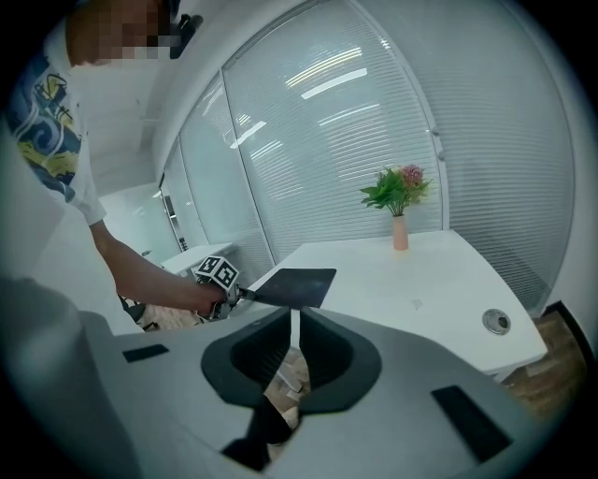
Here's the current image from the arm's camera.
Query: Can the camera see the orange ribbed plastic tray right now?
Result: no
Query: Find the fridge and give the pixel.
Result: not found
Query: What's the depth of the mat in this frame? Report lengths in cm.
Result: 48.4
